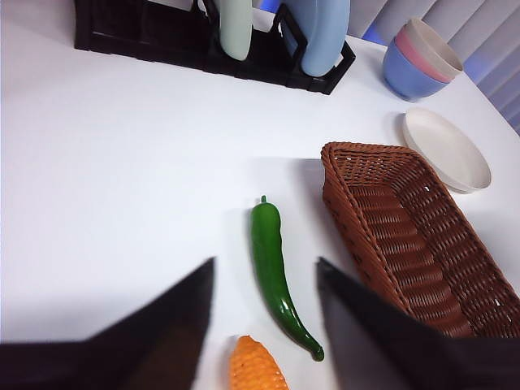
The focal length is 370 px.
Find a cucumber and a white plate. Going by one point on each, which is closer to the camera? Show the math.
Cucumber: at (276, 276), depth ≈ 34.9 cm
White plate: at (446, 151), depth ≈ 71.8 cm
Compare the depths: 34.9 < 71.8
Closer: cucumber
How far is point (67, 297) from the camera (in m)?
0.280
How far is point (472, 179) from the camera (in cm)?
69.2
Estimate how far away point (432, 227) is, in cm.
47.2
